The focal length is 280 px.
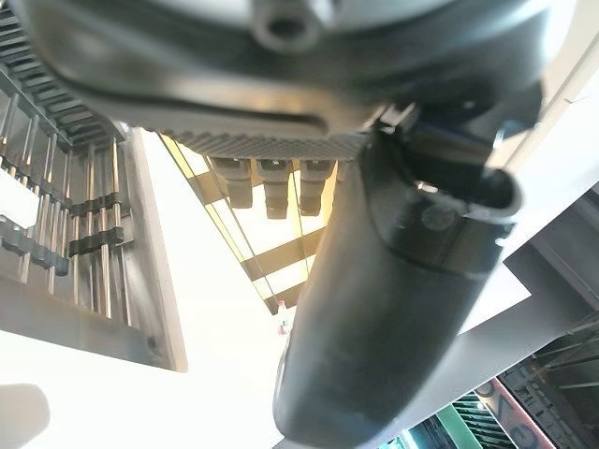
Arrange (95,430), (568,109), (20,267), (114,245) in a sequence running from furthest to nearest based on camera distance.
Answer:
(568,109), (114,245), (20,267), (95,430)

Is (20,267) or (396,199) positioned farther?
(20,267)

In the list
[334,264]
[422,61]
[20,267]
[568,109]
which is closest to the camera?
[422,61]

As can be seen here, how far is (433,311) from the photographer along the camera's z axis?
6.1 cm

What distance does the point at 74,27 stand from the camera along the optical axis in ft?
0.13

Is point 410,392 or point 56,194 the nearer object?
point 410,392

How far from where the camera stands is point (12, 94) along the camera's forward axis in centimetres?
32.2

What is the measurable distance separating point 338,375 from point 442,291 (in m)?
0.04

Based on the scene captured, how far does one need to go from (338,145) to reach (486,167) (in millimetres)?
32

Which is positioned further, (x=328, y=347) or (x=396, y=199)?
(x=328, y=347)

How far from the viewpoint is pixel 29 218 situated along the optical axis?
0.865ft

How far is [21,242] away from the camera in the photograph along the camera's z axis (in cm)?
24.7

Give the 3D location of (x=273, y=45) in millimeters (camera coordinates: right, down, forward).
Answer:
(-6, -29, 43)

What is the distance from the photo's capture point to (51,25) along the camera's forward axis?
0.133ft

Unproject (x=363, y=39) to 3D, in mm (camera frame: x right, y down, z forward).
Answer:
(8, -30, 42)

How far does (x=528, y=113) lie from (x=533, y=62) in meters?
0.01

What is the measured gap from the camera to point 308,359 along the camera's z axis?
79mm

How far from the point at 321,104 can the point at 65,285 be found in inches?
13.69

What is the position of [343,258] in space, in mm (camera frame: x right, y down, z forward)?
(7, 5, 64)

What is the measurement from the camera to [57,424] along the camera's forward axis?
113mm

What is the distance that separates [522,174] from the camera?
630mm
